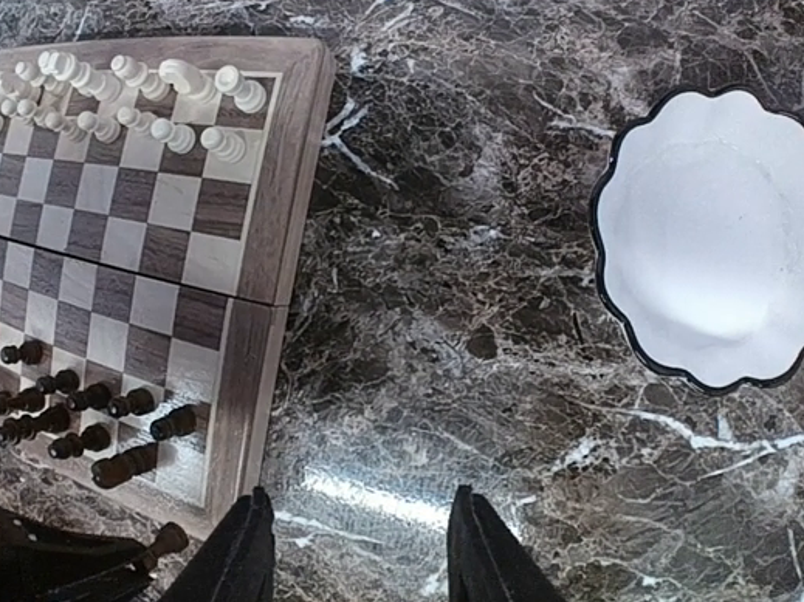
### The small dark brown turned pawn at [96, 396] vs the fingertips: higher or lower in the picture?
higher

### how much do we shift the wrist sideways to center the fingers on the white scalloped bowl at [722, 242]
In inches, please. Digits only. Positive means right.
7.2

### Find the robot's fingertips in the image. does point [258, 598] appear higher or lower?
lower

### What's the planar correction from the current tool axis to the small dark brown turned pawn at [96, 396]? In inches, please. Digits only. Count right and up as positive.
[-6.0, -4.2]

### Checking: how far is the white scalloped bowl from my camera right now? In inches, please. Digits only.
8.9

